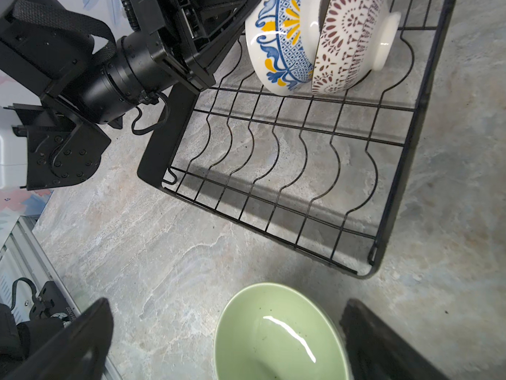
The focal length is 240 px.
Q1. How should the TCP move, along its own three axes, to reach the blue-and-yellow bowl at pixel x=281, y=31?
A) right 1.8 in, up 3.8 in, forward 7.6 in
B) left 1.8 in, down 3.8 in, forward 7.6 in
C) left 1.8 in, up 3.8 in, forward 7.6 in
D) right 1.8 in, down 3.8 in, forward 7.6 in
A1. A)

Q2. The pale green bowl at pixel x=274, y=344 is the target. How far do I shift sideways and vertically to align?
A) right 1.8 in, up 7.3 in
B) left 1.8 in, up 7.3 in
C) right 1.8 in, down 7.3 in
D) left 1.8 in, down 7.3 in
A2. C)

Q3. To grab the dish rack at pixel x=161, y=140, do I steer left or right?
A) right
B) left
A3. B)

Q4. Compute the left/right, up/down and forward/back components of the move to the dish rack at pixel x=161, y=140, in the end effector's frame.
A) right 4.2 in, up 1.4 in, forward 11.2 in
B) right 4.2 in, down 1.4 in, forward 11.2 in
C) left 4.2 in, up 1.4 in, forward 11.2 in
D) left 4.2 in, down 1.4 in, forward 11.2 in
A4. D)

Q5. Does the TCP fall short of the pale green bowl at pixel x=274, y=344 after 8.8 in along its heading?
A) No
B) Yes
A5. A)

